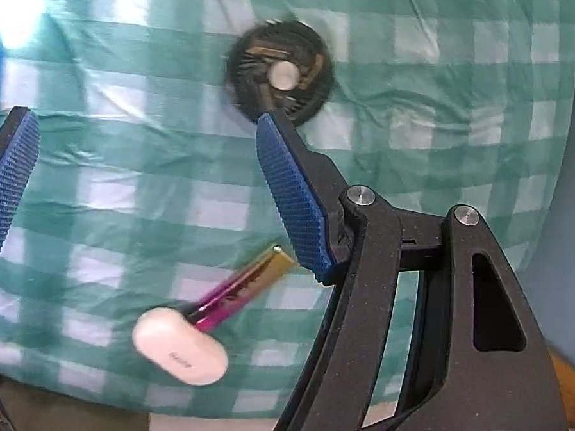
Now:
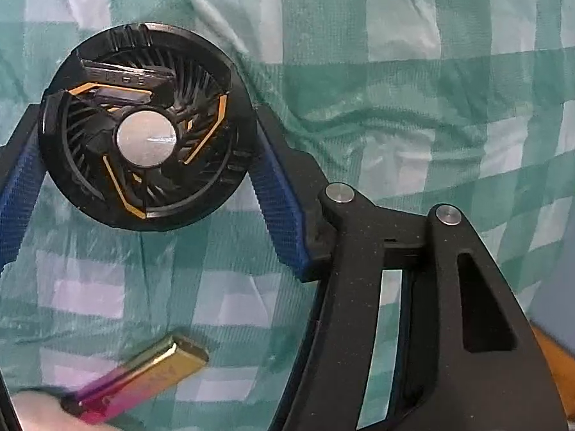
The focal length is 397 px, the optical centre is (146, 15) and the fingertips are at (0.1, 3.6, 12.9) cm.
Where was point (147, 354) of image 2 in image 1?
[255, 260]
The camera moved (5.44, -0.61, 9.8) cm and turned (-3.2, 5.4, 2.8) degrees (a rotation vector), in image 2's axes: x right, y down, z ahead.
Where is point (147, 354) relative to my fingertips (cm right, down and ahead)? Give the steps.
Same point in image 1: (255, 260)
Lens distortion: too large to triangulate
Depth by eye ≈ 12.2 cm
Right of the camera ≈ 0.0 cm
Down from the camera ≈ 14.4 cm
From the fingertips = (right, down, depth) − fingertips = (0.0, 14.4, 12.2) − (0.1, 3.6, 12.9) = (-0.1, 10.8, -0.7) cm
Between the fingers? no
